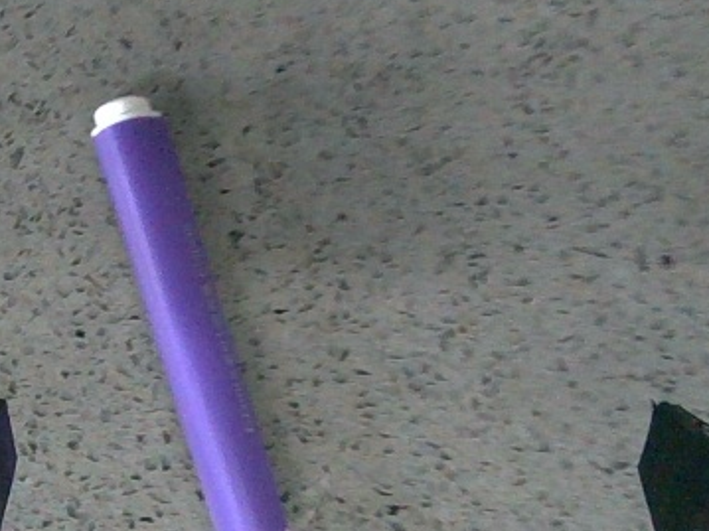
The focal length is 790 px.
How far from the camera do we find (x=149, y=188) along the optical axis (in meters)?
0.15

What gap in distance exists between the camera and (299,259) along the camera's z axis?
17.0cm

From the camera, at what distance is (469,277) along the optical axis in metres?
0.17

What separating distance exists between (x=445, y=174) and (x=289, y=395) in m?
0.06

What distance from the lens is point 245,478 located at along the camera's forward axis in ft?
0.51

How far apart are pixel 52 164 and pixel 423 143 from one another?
8.1 cm

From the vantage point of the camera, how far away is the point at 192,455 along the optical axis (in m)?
0.16

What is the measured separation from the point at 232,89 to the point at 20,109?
46mm

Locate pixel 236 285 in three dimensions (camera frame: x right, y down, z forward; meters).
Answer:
(-0.026, 0.004, 0.168)

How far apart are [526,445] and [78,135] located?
0.12m

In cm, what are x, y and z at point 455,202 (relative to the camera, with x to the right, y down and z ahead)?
(2.1, -1.4, 17.4)

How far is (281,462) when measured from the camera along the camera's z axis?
168 millimetres

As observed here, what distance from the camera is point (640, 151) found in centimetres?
18.0

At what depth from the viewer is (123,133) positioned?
152 mm

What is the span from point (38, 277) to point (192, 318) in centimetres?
3.7

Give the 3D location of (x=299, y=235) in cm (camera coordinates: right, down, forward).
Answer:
(-1.2, -0.6, 17.0)

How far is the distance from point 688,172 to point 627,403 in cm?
5.2

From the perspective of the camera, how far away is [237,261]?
0.17 m
